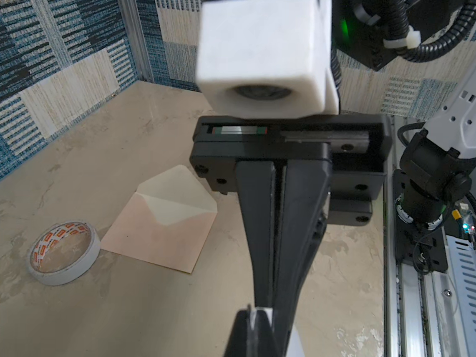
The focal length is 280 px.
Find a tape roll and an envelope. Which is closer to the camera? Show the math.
Tape roll: pixel (64, 274), depth: about 39.4 cm
Envelope: pixel (156, 237), depth: about 45.6 cm
Compare the depths: 39.4 < 45.6
Closer to the camera: tape roll
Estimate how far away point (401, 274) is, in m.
0.417
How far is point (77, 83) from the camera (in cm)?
70.9
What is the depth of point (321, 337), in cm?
35.4
